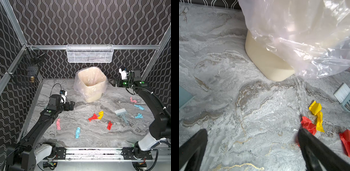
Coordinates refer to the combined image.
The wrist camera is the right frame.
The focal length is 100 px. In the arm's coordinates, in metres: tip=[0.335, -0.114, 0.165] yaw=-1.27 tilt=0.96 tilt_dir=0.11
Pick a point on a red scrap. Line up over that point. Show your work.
Red scrap: at (309, 125)
Going straight down, the gripper lands at: (235, 133)
Offset right in the picture ≈ 0.221 m
Offset up in the picture ≈ 0.018 m
Picture right, in the arm's axes = (cos(yaw), sin(yaw)) = (cos(-1.27), sin(-1.27)) = (0.296, -0.955)
Picture up, in the arm's axes = (-sin(yaw), cos(yaw)) = (0.955, 0.296)
Move = offset right × picture right + offset up × picture up = 0.221 × (0.296, -0.955) + 0.018 × (0.955, 0.296) = (0.083, -0.206) m
Goal = tip + move = (0.335, -0.114) + (0.083, -0.206) = (0.418, -0.320) m
Distance to move = √(0.083² + (-0.206)²) = 0.222 m
Lined up before the move (within 0.02 m)? 0.222 ≥ 0.02, so no
